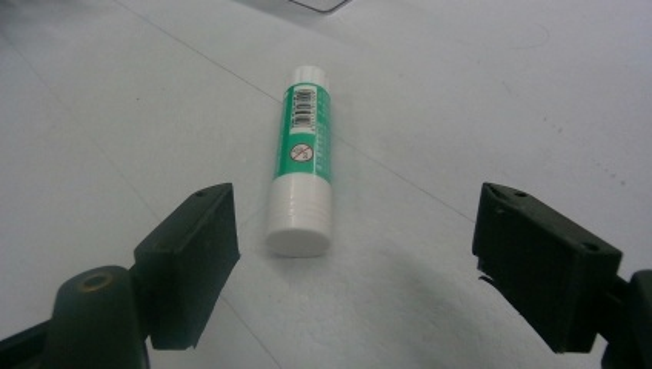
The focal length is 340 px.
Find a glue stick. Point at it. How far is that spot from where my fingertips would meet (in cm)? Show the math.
Where the fingertips would meet: at (351, 203), depth ≈ 11.2 cm
Glue stick: at (300, 196), depth ≈ 12.9 cm
Ahead = object depth - fingertip depth = 12.9 - 11.2 = 1.7 cm
Right of the fingertips ≈ -1.8 cm
Down from the fingertips ≈ -0.2 cm
Distance = √(ahead² + right² + down²) = √(1.7² + (-1.8)² + (-0.2)²) = 2.5 cm
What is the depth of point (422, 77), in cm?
19.6
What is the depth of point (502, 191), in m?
0.086
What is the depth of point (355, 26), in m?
0.235
